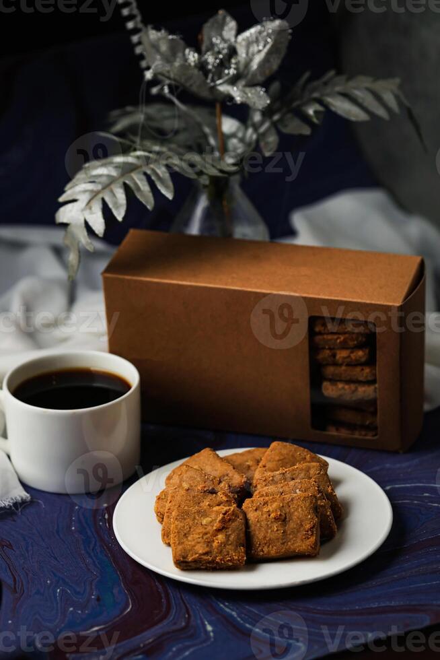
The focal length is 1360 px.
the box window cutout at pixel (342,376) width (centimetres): 4.3
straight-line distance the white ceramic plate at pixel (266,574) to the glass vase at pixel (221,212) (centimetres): 32.0
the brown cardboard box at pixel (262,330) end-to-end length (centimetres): 21.8
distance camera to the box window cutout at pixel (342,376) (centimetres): 90.2
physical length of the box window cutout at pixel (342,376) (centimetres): 7.8
